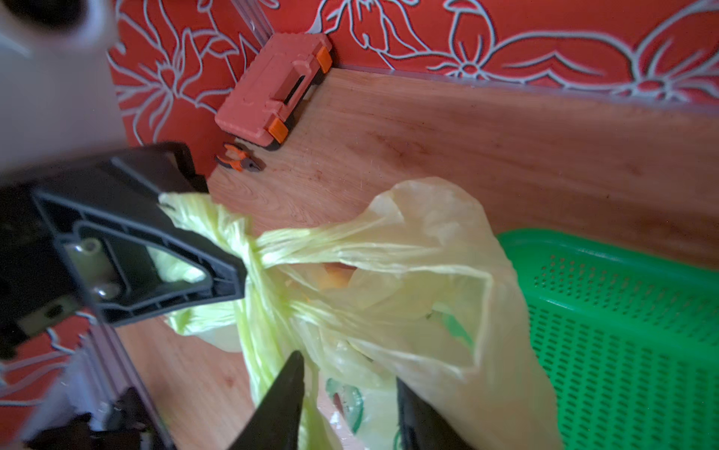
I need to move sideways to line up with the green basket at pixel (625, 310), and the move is 0.264m right.
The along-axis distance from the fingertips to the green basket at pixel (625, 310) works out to 0.121m.
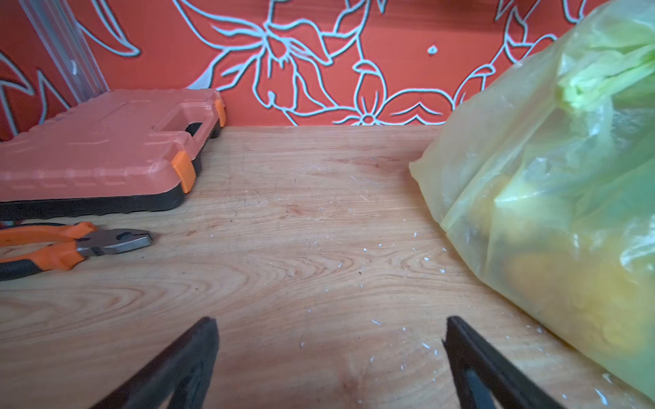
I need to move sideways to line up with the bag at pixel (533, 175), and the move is 0.147m right.
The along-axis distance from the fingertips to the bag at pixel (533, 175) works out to 0.093m.
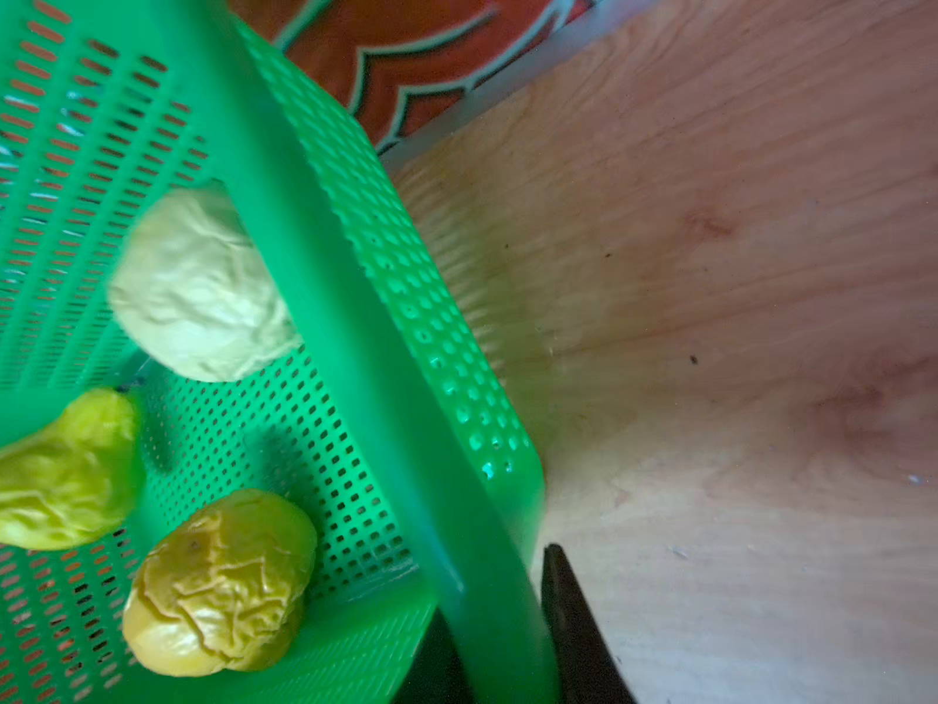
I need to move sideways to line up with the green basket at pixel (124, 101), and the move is 0.140m left.
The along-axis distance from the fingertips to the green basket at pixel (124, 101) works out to 0.098m.
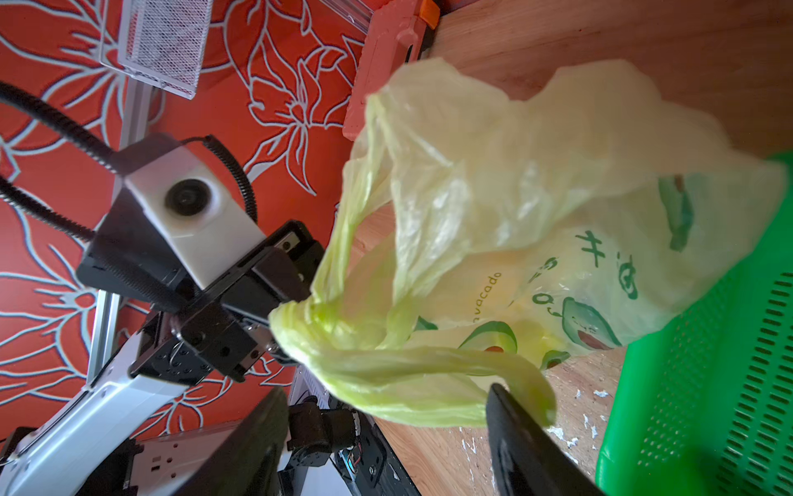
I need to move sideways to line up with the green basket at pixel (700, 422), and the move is 0.240m right.
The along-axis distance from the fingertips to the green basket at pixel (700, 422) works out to 0.073m.
